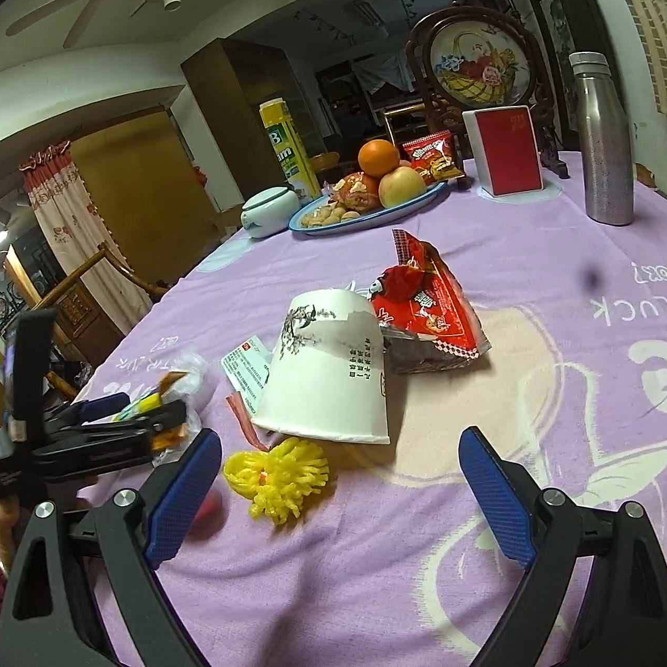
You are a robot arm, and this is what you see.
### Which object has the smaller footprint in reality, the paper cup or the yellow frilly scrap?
the yellow frilly scrap

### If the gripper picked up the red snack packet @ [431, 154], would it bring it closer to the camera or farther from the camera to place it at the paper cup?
closer

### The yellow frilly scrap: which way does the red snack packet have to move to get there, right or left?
left

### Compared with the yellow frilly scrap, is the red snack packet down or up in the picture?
up

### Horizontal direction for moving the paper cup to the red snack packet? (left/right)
right

